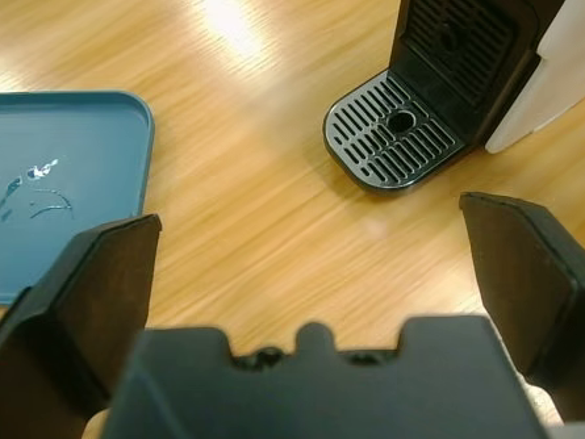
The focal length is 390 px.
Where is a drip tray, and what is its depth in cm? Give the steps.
Pixel: (385, 138)
Endpoints: (344, 96), (425, 177)
Span in pixels = √((425 − 344)² + (177 − 96)²) = 115 px
Physical span ≈ 8.2 cm
Distance = focal length × physical span / span in pixels = 390 × 8.2 / 115 = 27.8 cm
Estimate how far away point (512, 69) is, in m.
0.199
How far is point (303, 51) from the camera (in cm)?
32.7
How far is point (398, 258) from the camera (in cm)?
26.8
